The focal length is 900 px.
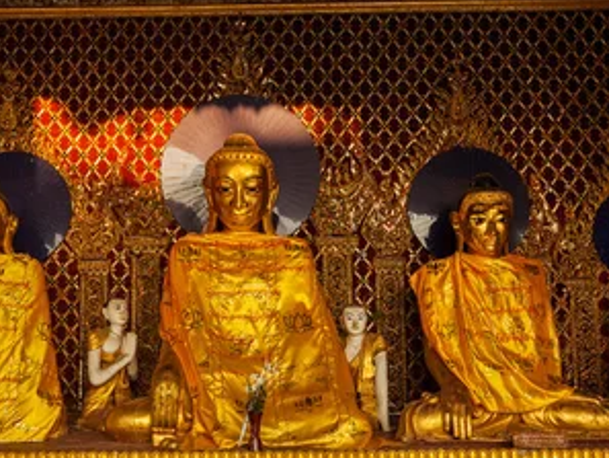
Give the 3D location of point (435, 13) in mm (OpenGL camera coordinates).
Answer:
(950, 1573, -6720)

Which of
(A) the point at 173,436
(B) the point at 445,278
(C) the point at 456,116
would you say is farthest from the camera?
(C) the point at 456,116

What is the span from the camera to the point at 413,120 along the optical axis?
21.8ft

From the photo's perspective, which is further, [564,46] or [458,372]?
[564,46]

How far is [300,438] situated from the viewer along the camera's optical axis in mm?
4665

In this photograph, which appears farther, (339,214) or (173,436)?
(339,214)

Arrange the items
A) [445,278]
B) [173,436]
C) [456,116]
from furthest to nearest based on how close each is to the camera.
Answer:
1. [456,116]
2. [445,278]
3. [173,436]

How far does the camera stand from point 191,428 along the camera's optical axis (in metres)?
4.71

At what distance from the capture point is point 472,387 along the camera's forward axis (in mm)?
5307

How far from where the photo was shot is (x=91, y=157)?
6464mm

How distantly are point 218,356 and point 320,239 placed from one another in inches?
70.0

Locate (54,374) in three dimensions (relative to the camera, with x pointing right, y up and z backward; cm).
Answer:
(-148, -86, -517)

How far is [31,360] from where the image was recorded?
5.08 metres

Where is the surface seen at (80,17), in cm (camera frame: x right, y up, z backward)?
(-165, 156, -652)

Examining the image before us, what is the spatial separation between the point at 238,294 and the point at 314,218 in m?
1.54

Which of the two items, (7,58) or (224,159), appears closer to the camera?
(224,159)

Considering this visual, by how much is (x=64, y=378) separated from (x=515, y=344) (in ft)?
10.1

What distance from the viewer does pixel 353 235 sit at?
255 inches

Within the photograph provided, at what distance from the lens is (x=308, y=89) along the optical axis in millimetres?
6612

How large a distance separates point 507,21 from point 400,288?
2.11 m

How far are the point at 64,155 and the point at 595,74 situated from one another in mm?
3900

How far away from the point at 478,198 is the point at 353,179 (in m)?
1.12

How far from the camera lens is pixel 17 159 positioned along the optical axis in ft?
21.0
